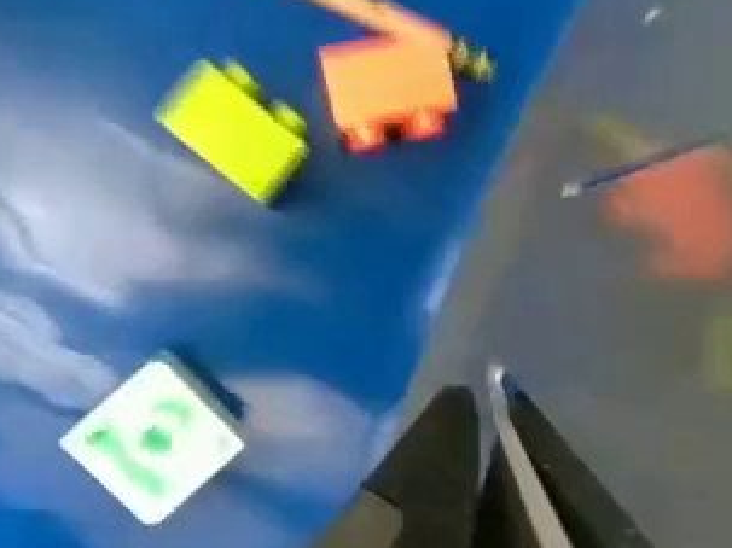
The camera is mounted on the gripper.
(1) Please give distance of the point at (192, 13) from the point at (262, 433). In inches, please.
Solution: I get 4.9 in.
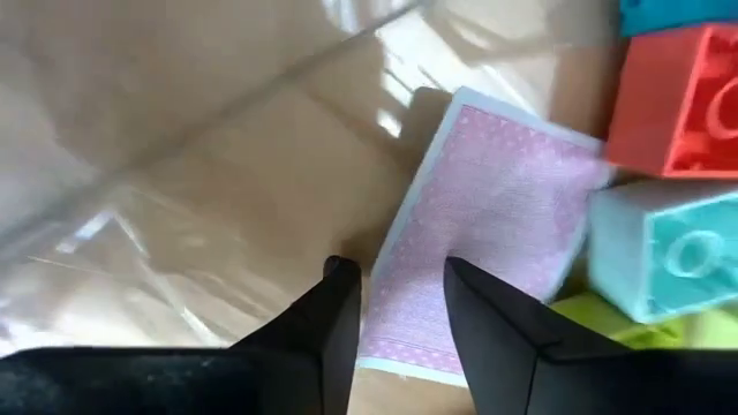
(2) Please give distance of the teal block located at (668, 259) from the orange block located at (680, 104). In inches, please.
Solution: I get 1.7 in.
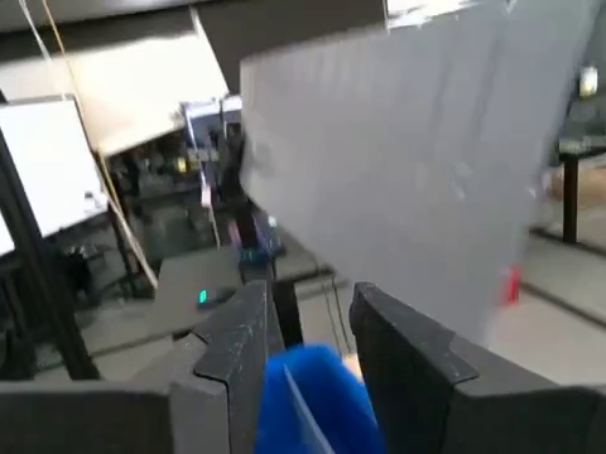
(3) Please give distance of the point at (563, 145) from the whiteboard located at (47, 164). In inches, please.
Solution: I get 125.6 in.
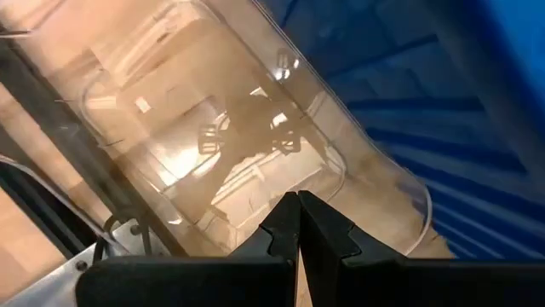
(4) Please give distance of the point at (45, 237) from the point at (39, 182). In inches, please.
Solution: I get 2.0 in.
